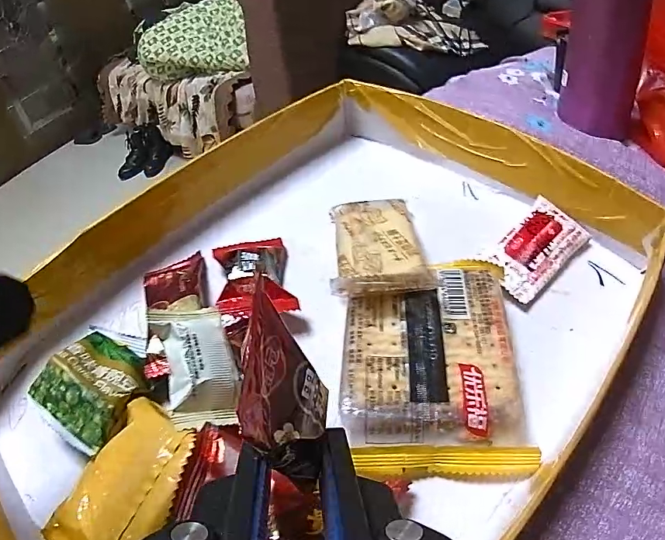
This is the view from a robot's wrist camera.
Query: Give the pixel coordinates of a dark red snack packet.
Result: (282, 382)
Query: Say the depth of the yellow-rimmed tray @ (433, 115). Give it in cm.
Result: 28.4
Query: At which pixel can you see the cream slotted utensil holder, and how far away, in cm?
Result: no cream slotted utensil holder in view
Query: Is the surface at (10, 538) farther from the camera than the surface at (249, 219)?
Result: no
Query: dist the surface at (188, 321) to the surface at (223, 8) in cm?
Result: 182.7
